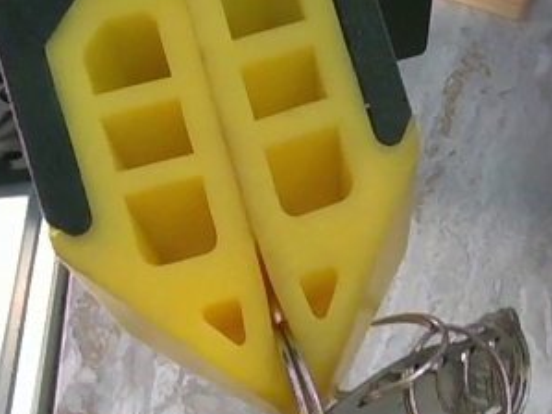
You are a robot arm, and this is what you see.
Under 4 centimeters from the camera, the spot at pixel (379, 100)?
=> no
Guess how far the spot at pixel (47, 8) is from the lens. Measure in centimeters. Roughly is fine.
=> 10 centimeters
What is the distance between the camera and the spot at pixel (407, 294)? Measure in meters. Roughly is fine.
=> 0.32 meters
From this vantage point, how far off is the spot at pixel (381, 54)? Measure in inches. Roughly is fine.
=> 4 inches
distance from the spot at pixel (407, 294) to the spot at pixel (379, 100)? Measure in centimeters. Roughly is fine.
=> 23 centimeters
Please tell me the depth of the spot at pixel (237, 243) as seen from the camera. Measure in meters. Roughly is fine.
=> 0.10 meters
